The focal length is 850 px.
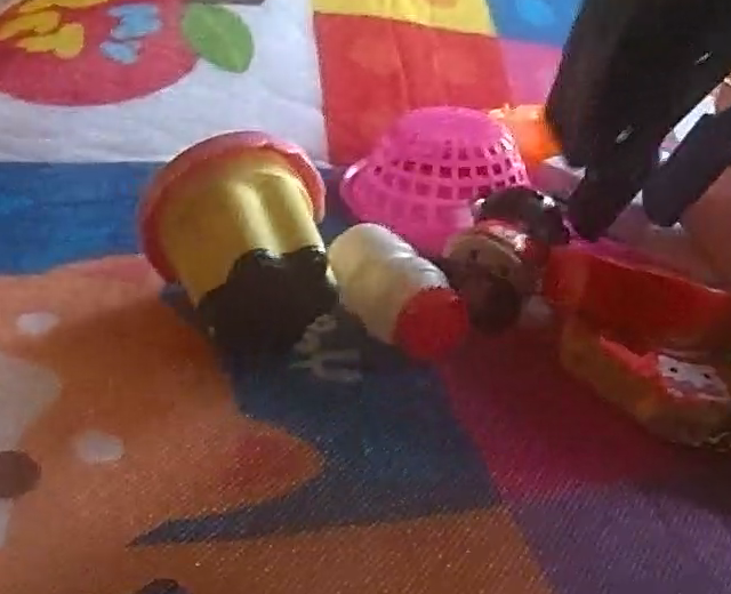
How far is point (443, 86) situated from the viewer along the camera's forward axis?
0.392m

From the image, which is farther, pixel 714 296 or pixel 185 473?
pixel 714 296

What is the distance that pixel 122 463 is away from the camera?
0.190 m

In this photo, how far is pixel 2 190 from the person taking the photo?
29.6cm

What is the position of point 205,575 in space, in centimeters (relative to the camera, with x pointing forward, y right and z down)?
(16.5, -3.4, 5.6)

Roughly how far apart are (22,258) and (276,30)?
17.2 centimetres

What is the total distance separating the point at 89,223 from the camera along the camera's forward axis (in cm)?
28.9

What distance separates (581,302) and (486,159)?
8.2 cm

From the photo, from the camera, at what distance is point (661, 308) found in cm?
24.3

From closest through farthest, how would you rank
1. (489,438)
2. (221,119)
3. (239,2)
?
(489,438) < (221,119) < (239,2)

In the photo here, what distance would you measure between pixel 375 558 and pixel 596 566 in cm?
5.0

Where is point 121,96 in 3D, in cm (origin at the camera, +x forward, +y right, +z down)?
(33.7, -10.1, -8.4)

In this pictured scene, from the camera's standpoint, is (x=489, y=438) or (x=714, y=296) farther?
(x=714, y=296)

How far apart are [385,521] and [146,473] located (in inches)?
2.20

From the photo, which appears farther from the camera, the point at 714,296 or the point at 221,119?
the point at 221,119

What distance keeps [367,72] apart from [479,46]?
69 millimetres

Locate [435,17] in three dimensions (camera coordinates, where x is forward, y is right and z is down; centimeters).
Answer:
(41.6, 3.3, -14.2)

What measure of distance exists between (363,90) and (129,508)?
247 mm

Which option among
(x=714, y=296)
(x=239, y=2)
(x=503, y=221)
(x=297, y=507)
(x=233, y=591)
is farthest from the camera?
(x=239, y=2)

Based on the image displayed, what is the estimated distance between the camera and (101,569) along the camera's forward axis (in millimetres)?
161

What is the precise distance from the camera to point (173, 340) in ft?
0.774

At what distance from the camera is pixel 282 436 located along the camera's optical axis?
0.207 metres

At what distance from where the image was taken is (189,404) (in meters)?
0.213
